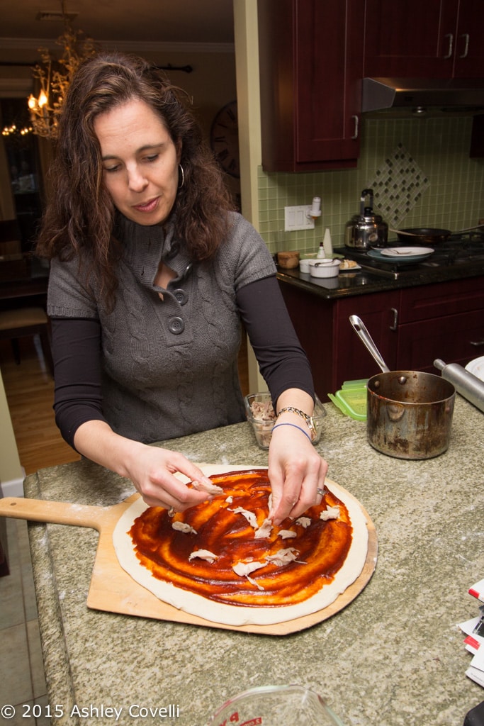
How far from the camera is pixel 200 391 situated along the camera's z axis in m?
1.22

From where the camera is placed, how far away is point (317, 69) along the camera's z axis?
2.19 meters

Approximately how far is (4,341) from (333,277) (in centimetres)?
343

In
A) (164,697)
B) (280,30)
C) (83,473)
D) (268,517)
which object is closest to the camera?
(164,697)

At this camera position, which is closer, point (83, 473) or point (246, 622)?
point (246, 622)

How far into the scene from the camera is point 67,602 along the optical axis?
711 mm

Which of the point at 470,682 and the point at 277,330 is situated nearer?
the point at 470,682

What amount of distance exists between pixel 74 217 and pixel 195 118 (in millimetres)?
334

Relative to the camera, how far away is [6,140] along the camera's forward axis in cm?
526

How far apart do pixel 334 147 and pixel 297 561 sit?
6.64 ft

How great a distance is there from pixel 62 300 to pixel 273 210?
1.71m

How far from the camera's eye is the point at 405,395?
107 centimetres

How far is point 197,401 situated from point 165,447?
0.17 meters

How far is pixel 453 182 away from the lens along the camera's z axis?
9.75ft

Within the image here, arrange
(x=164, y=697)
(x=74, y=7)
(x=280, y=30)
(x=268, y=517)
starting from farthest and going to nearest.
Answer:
(x=74, y=7), (x=280, y=30), (x=268, y=517), (x=164, y=697)

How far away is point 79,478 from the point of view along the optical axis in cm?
101

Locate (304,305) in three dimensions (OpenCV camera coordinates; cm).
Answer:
(28, -26, 239)

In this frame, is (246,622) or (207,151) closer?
(246,622)

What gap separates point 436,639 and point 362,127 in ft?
8.28

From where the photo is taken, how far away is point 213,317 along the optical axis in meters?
1.15

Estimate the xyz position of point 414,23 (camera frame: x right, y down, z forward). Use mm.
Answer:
(730, -1441, 2275)

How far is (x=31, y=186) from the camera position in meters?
5.48

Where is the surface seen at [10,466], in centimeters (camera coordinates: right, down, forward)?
(-101, 45, 233)
